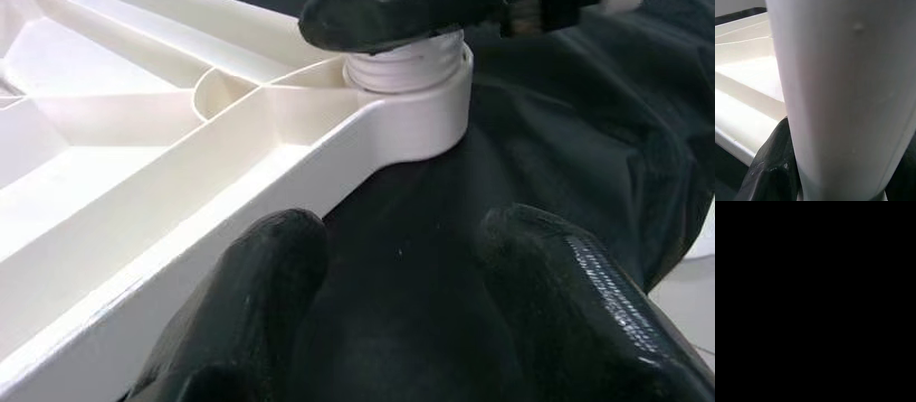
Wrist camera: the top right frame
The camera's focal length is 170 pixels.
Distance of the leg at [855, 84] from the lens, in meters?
about 0.049 m

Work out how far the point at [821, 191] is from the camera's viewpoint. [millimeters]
about 61 mm

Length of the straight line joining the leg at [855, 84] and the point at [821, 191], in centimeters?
about 4.0 cm

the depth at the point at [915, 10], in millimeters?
about 39 mm

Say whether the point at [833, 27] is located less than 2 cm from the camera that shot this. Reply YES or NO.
NO

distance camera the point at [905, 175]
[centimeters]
about 5.7 cm

